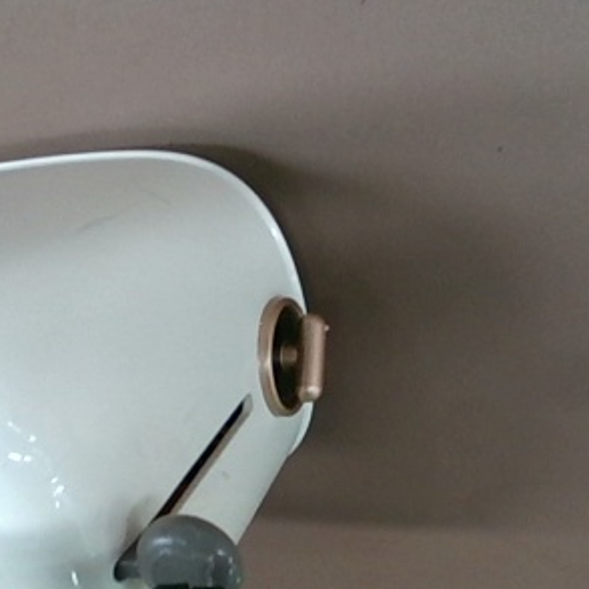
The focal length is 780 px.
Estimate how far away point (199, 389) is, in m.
0.207
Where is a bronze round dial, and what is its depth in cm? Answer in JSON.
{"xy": [291, 355], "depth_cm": 25.1}
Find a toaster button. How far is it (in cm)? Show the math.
Pixel: (191, 557)
Opposite edges: (177, 583), (182, 515)
Apparent size = sqrt((182 - 177)^2 + (583 - 515)^2) = 68 px
True size ≈ 1.4 cm
Distance from the camera = focal length * true size / apparent size = 780 * 1.4 / 68 = 16.1 cm
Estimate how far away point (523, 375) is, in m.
0.275
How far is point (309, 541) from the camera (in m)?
0.346
